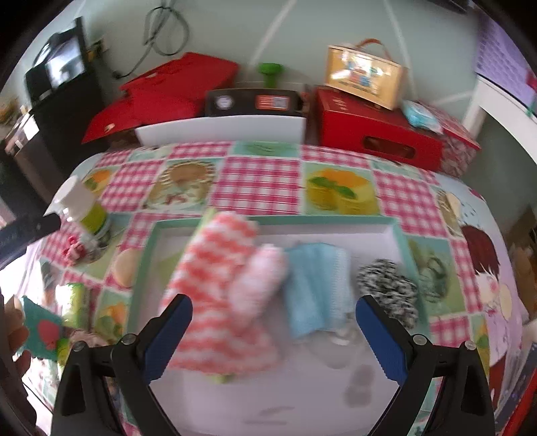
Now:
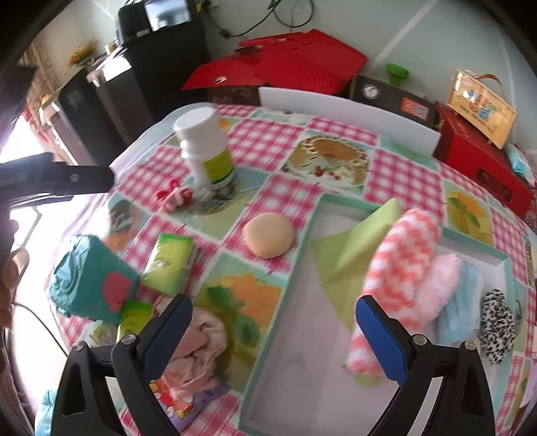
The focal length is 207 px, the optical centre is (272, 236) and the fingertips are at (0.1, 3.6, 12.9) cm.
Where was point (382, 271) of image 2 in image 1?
[179, 281]
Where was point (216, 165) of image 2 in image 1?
[91, 220]
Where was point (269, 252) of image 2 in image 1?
[128, 282]
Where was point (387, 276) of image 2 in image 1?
[194, 283]
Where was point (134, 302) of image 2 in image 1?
[63, 340]
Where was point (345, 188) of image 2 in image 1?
[188, 209]
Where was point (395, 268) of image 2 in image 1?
[203, 274]
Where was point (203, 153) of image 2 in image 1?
[78, 214]
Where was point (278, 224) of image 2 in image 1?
[130, 257]
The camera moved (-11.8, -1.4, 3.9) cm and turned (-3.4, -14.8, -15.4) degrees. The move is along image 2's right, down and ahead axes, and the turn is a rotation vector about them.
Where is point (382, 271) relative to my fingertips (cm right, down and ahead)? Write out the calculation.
Match in image 1: (179, 281)
Lens distortion: too large to triangulate
Estimated depth ≈ 13.2 cm
Right of the camera ≈ 7.9 cm
Down from the camera ≈ 2.5 cm
Offset = (right, down, depth) − fingertips = (7.9, 2.5, 13.2) − (0.1, 3.6, 12.9) = (7.8, -1.1, 0.3) cm
Between the fingers? no
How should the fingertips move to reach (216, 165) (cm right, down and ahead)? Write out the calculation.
Match in image 1: (91, 220)
Lens distortion: too large to triangulate
Estimated depth ≈ 22.8 cm
Right of the camera ≈ -6.5 cm
Down from the camera ≈ -8.4 cm
Offset = (right, down, depth) − fingertips = (-6.5, -8.4, 22.8) − (0.1, 3.6, 12.9) = (-6.6, -12.0, 9.9) cm
Between the fingers? no
